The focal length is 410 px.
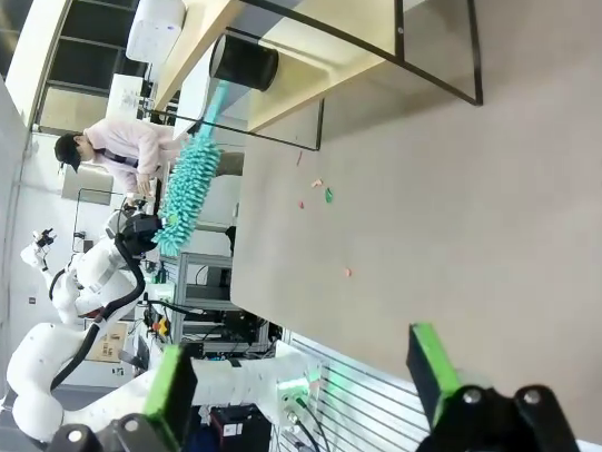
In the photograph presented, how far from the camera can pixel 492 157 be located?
1.629 ft

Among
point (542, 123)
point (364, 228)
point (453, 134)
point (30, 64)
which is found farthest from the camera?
point (30, 64)

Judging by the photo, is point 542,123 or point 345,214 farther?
point 345,214

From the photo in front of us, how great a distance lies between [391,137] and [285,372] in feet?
1.845

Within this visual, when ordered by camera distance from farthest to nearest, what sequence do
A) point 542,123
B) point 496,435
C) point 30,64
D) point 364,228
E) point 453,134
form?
1. point 30,64
2. point 364,228
3. point 453,134
4. point 542,123
5. point 496,435

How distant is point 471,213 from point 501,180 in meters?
0.067

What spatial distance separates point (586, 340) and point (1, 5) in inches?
203.41

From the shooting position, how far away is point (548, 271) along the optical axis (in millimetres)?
403

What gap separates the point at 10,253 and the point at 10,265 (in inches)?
5.71

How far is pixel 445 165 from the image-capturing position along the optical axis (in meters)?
0.582

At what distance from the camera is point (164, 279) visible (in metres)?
2.243

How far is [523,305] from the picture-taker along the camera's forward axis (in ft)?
1.410

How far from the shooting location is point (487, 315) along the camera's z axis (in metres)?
0.478

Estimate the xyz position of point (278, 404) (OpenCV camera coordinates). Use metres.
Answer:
(-0.047, 0.404, 0.857)

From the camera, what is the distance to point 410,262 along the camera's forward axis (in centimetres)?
63.9

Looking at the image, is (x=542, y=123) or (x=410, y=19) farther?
(x=410, y=19)

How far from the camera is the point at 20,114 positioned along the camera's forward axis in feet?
11.546

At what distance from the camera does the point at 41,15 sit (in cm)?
331.6

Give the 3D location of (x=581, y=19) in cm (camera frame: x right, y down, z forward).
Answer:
(33.9, -24.3, 35.4)

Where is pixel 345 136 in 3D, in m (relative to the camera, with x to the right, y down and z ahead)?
(0.099, -0.197, 0.879)

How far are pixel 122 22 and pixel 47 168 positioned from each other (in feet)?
6.002

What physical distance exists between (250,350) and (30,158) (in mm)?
3447

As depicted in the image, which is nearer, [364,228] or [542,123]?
[542,123]
